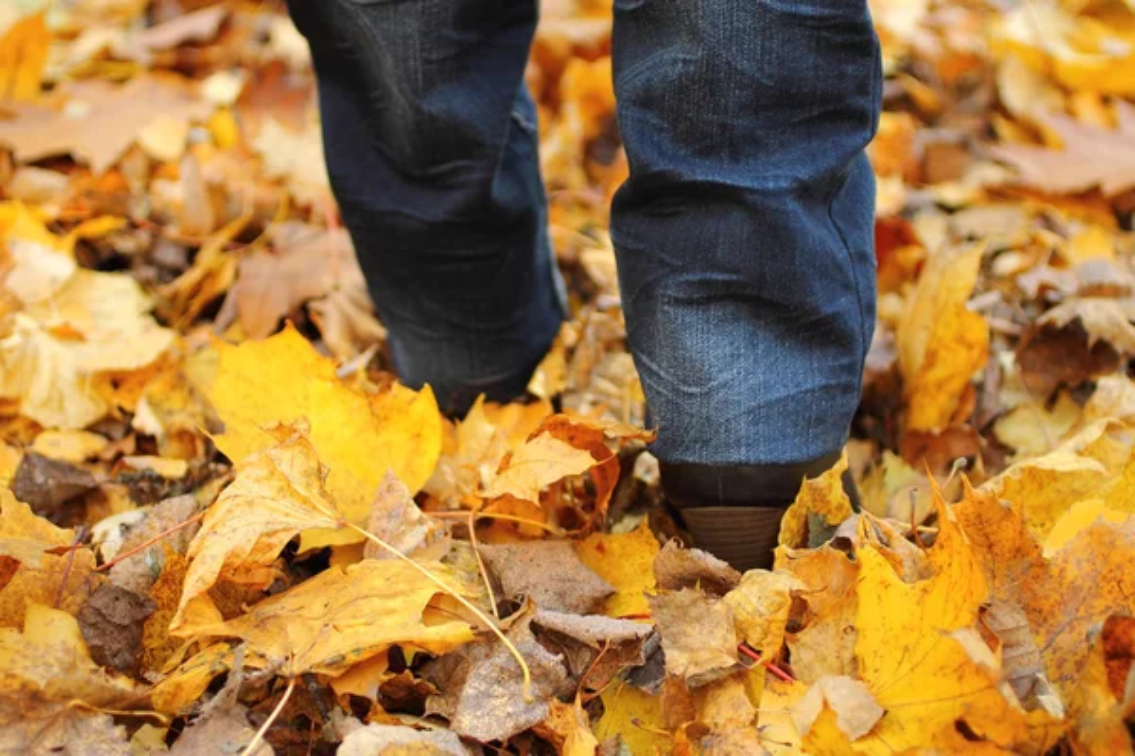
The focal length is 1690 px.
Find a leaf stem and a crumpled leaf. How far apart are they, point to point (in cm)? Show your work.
Leaf stem: at (454, 596), depth ≈ 80.5 cm
Crumpled leaf: at (349, 617), depth ≈ 80.3 cm
Gap across the image ≈ 5.1 cm
Depth gap = 80.5 − 80.3 = 0.2 cm
Straight-line distance = √(gap across the image² + depth gap²) = √(5.1² + 0.2²) = 5.1 cm
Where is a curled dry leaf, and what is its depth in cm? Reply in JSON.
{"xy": [695, 635], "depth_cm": 80.1}
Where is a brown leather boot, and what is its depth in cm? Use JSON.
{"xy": [738, 505], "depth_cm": 87.8}
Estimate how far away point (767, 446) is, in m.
0.86
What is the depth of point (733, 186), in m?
0.83
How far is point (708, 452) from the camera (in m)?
0.86
